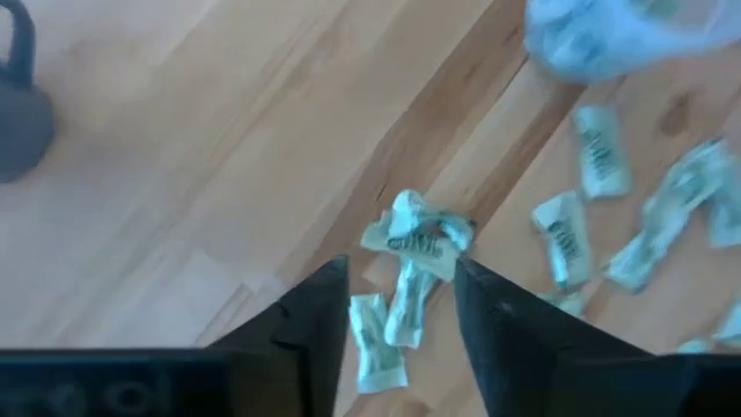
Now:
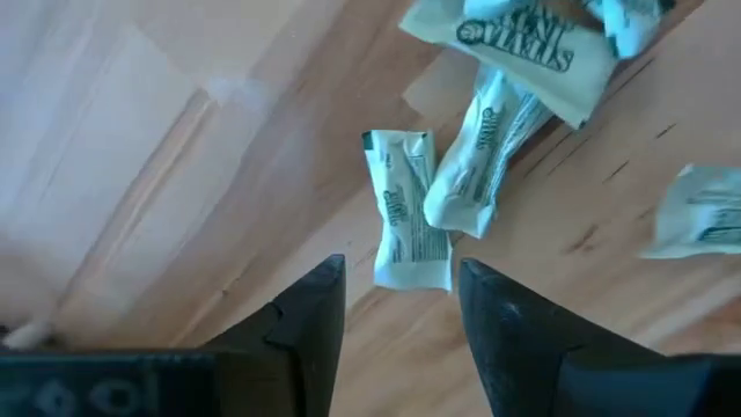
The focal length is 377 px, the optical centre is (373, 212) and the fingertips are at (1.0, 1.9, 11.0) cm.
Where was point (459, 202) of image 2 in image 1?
[403, 328]
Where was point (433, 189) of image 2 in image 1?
[388, 323]
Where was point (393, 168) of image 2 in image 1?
[364, 315]
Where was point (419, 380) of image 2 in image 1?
out of view
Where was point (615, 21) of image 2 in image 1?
[454, 235]
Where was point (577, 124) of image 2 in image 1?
[450, 281]
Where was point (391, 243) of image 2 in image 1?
[368, 362]
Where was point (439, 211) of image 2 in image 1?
[394, 334]
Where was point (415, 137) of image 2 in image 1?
[374, 297]
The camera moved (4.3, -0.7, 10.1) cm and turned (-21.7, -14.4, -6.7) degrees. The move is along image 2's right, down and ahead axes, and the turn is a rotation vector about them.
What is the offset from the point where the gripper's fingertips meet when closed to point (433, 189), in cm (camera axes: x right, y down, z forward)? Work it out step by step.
Same point in image 1: (388, 323)
Lens distortion: small
Without the rotation = (388, 323) rotated by (21.7, 14.4, 6.7) degrees = (479, 185)
Shift in x = 479 - 433 = 46 px
Pixels from centre = 479 - 373 = 106 px
Depth = (focal length · move right - pixels from centre · move ahead) / shift = (377 · 4.3 - 106 · 10.1) / 46 = (1621.1 - 1070.6) / 46 = 550.5 / 46 = 12.0 cm
Right of the camera = (x - centre x) · depth / focal length = (433 - 373) · 12.0 / 377 = 1.9 cm
Down from the camera = (y - centre y) · depth / focal length = (189 - 212) · 12.0 / 377 = -0.7 cm
Offset = (right, down, depth) - fingertips = (1.9, -0.7, 12.0) - (1.0, 1.9, 11.0) = (0.9, -2.6, 1.0) cm
Would the fingertips close on that exact spot? no
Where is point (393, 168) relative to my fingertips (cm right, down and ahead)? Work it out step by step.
Same point in image 1: (364, 315)
Lens distortion: small
Without the rotation = (364, 315) rotated by (21.7, 14.4, 6.7) degrees = (456, 174)
Shift in x = 456 - 393 = 63 px
Pixels from centre = 456 - 373 = 83 px
Depth = (focal length · move right - pixels from centre · move ahead) / shift = (377 · 4.3 - 83 · 10.1) / 63 = (1621.1 - 838.3) / 63 = 782.8 / 63 = 12.4 cm
Right of the camera = (x - centre x) · depth / focal length = (393 - 373) · 12.4 / 377 = 0.7 cm
Down from the camera = (y - centre y) · depth / focal length = (168 - 212) · 12.4 / 377 = -1.4 cm
Offset = (right, down, depth) - fingertips = (0.7, -1.4, 12.4) - (1.0, 1.9, 11.0) = (-0.3, -3.3, 1.4) cm
Would the fingertips close on that exact spot? no
